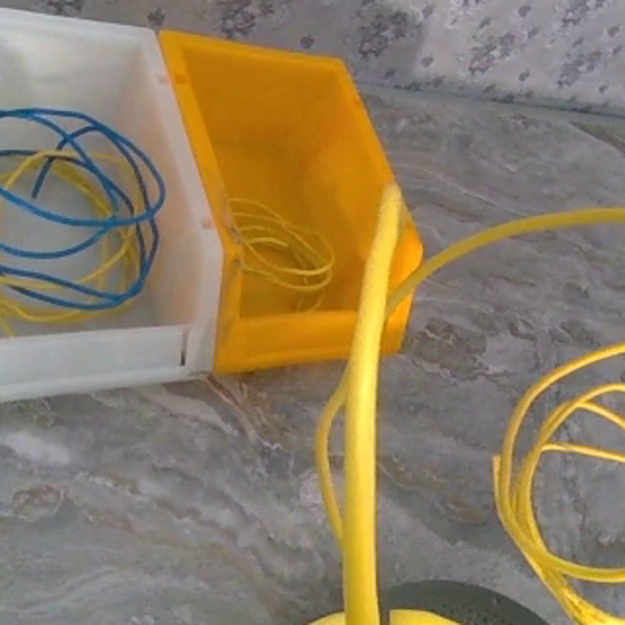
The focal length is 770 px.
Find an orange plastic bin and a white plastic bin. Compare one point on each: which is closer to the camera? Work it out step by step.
Orange plastic bin: at (279, 125), depth ≈ 48.9 cm
White plastic bin: at (102, 71), depth ≈ 40.0 cm
Compare the depths: 40.0 < 48.9
Closer to the camera: white plastic bin
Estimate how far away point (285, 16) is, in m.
0.537
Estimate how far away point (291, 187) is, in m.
0.503
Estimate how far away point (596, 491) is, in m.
0.528
